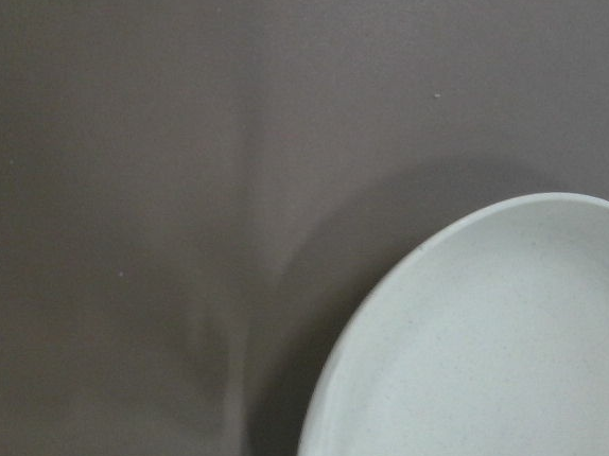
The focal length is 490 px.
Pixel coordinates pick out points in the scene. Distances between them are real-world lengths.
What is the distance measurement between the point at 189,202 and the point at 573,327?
169 millimetres

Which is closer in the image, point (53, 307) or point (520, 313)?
point (53, 307)

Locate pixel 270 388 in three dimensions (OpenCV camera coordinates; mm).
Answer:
(-13, 59, 180)

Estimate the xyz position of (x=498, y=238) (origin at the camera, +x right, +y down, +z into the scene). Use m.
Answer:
(0.074, 0.004, 0.190)

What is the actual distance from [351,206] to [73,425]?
0.123m

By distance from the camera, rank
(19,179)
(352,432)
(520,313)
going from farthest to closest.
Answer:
(520,313)
(352,432)
(19,179)

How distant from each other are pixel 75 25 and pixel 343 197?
0.352 ft

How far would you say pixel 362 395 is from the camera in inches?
7.07

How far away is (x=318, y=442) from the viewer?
17.3cm

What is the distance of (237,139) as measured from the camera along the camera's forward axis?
0.175m

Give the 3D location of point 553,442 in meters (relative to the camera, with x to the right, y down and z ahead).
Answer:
(0.106, 0.092, 0.210)

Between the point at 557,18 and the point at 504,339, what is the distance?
14.0cm

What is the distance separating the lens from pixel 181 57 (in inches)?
6.64

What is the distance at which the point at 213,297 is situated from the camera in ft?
0.570

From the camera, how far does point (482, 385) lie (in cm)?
19.8

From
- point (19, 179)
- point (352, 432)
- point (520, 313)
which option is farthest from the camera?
point (520, 313)

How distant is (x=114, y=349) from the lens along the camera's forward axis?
0.164 metres

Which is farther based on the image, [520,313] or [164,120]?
[520,313]

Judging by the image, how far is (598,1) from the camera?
0.222 m

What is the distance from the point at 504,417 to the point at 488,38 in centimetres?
15.6

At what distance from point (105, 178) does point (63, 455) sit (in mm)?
92

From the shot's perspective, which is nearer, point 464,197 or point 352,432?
point 352,432

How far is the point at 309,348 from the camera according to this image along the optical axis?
0.185 m
